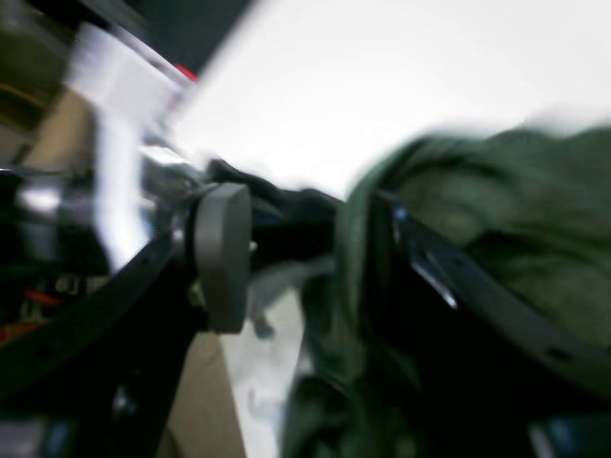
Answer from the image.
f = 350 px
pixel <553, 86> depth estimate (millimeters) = 159
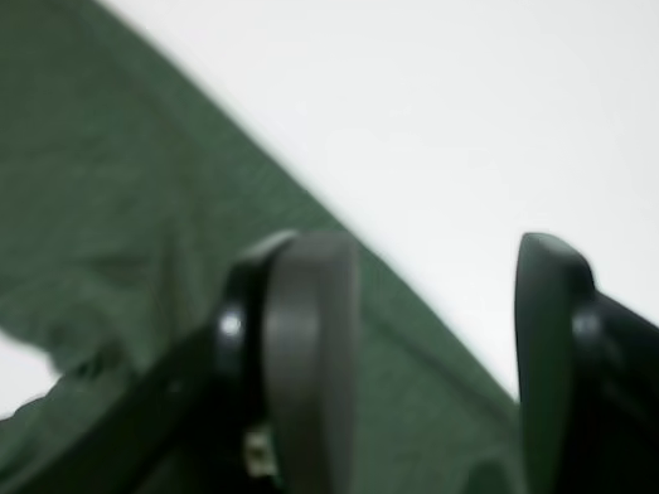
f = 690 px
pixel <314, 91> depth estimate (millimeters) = 326
